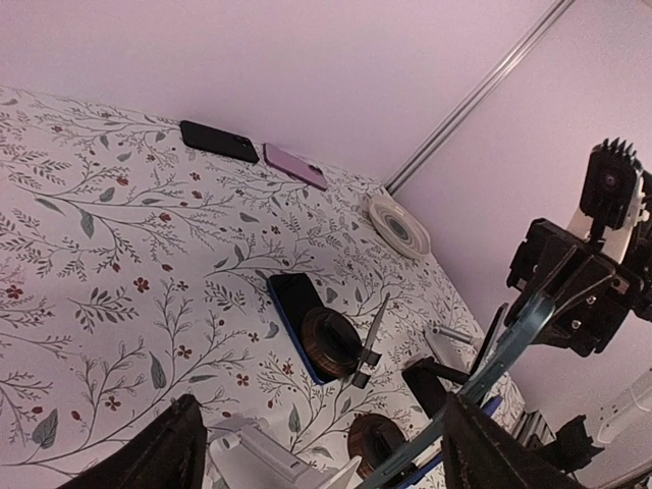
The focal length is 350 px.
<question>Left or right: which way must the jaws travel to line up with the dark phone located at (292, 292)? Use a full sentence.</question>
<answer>From the hand's current position, the dark phone located at (292, 292) is to the left.</answer>
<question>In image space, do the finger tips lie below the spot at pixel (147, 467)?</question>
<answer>No.</answer>
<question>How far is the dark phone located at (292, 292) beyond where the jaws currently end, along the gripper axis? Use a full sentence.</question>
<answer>In the gripper's forward direction, the gap from the tips to the dark phone located at (292, 292) measures 11.6 in.</answer>
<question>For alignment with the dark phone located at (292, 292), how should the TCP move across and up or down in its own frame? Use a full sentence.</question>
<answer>The sideways and vertical offset from the gripper's axis to the dark phone located at (292, 292) is 1.5 in to the left and 6.1 in down.</answer>
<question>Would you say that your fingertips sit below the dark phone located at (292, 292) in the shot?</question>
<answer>Yes.</answer>
